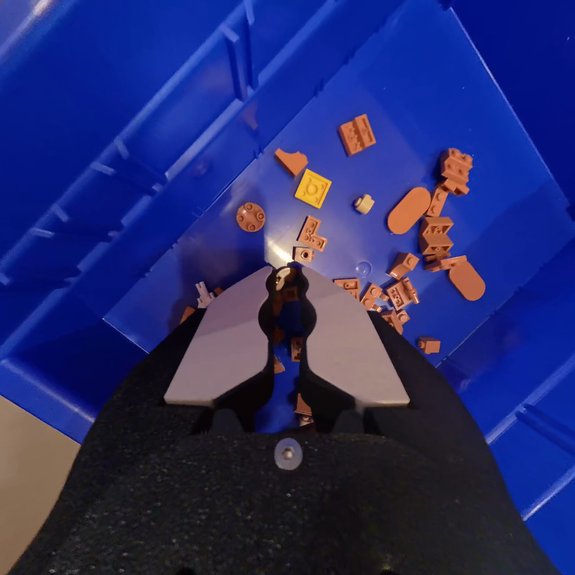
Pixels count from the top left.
Point (258, 238) sits 5.6 inches from the camera.
From where the picture was taken, the yellow square plate at (312, 188) is about 5.4 inches away.
For point (370, 446) versus point (446, 66), closer to the camera is point (370, 446).
The actual distance between the round brown plate at (250, 216) and the yellow square plate at (312, 188) is close to 1.5 inches.
In the depth comparison of the round brown plate at (250, 216) and point (77, 25), the closer one is point (77, 25).
The distance from the brown L-shaped plate at (312, 234) to point (258, 238) is 1.2 inches.
The brown L-shaped plate at (312, 234) lies at roughly 5.5 inches from the camera.
The depth of point (423, 211) is 5.8 inches.
